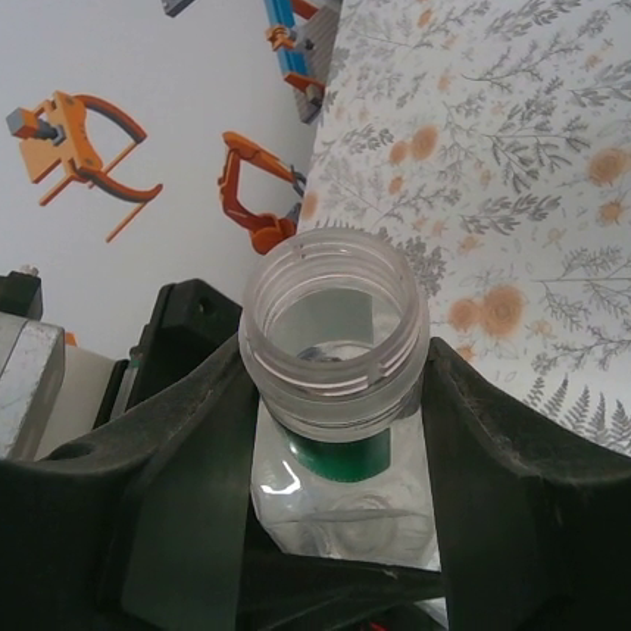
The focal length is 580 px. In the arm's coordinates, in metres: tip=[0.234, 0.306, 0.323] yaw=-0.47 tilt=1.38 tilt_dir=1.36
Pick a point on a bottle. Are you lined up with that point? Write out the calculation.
Bottle: at (334, 333)
Where the gripper would land if lowered vertically: (341, 350)
Offset right in the picture ≈ 0.004 m
Offset up in the picture ≈ 0.003 m
Picture right, in the arm's axes = (cos(yaw), sin(yaw)) = (cos(-0.47), sin(-0.47)) = (0.892, -0.453)
Picture up, in the arm's axes = (-sin(yaw), cos(yaw)) = (0.453, 0.892)
Move = offset right * picture right + offset up * picture up = 0.004 * (0.892, -0.453) + 0.003 * (0.453, 0.892) = (0.005, 0.001) m
Target = tip + move = (0.234, 0.306) + (0.005, 0.001) = (0.239, 0.307) m
Distance to move = sqrt(0.005^2 + 0.001^2) = 0.005 m
Lined up (within 0.02 m)? 0.005 < 0.02, so yes
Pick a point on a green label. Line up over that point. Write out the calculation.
Green label: at (356, 461)
Where the gripper would land if lowered vertically: (341, 350)
Offset right in the picture ≈ -0.002 m
Offset up in the picture ≈ -0.027 m
Picture right, in the arm's axes = (cos(yaw), sin(yaw)) = (cos(-0.47), sin(-0.47)) = (0.892, -0.453)
Picture up, in the arm's axes = (-sin(yaw), cos(yaw)) = (0.453, 0.892)
Move = offset right * picture right + offset up * picture up = -0.002 * (0.892, -0.453) + (-0.027) * (0.453, 0.892) = (-0.014, -0.023) m
Target = tip + move = (0.234, 0.306) + (-0.014, -0.023) = (0.220, 0.283) m
Distance to move = sqrt((-0.014)^2 + (-0.023)^2) = 0.027 m
Lined up to begin with (within 0.02 m)? 0.027 >= 0.02, so no
